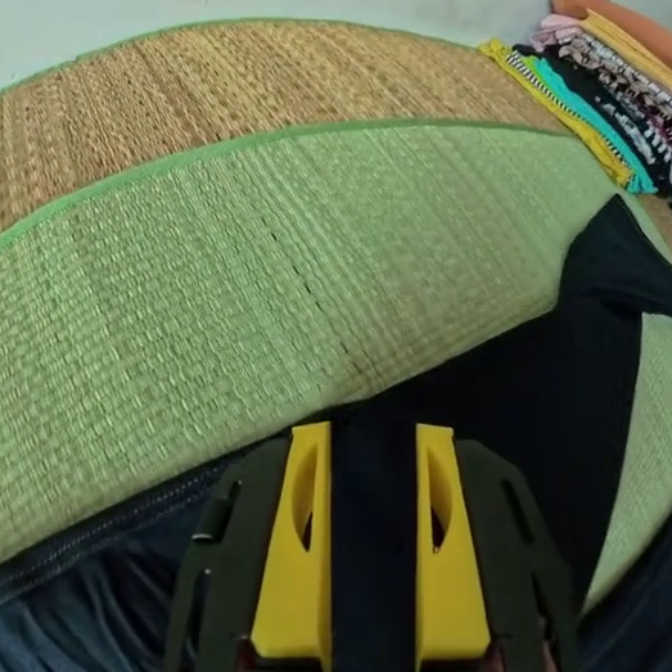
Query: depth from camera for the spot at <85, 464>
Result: ~17 cm
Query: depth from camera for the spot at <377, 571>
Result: ~18 cm
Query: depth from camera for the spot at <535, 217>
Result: ~39 cm
